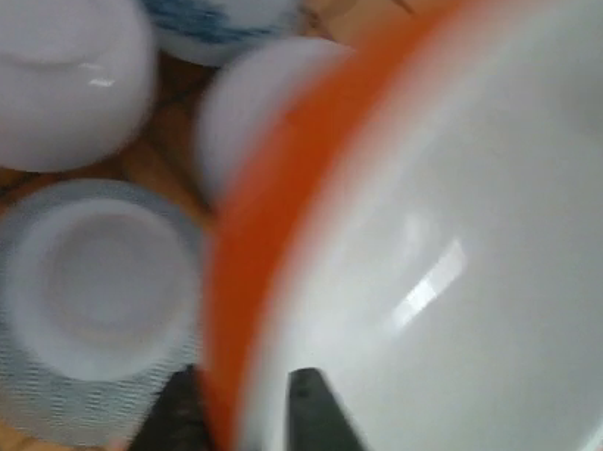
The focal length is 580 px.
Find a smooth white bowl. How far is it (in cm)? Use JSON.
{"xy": [36, 80], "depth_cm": 23.7}
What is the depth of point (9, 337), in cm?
20.3
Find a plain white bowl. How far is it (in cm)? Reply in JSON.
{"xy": [252, 90], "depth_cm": 27.0}
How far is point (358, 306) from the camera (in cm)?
13.0
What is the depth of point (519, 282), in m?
0.145
